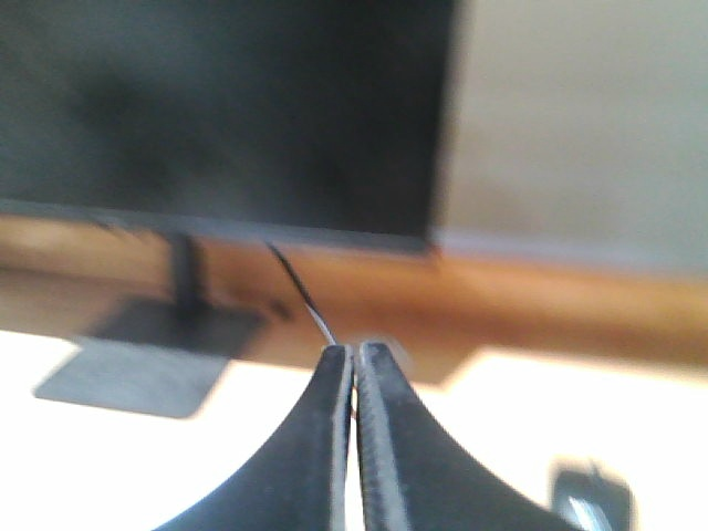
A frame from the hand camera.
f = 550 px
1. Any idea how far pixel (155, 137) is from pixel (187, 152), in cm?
2.8 centimeters
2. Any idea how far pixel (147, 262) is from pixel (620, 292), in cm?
54.8 centimeters
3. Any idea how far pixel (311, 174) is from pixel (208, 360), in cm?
23.4 centimeters
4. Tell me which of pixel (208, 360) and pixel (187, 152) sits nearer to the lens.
pixel (187, 152)
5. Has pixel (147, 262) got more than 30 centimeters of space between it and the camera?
yep
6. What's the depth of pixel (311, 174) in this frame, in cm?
42.3 centimeters
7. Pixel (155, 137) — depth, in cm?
43.7 centimeters
